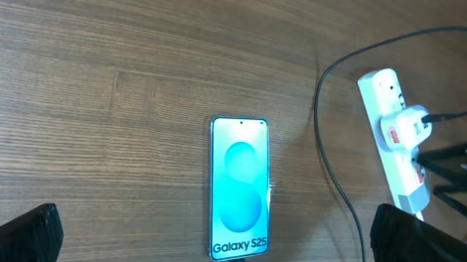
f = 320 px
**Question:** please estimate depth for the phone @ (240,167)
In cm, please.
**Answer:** Close to 34.7 cm.

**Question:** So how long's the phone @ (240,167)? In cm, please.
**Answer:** 14.5 cm.

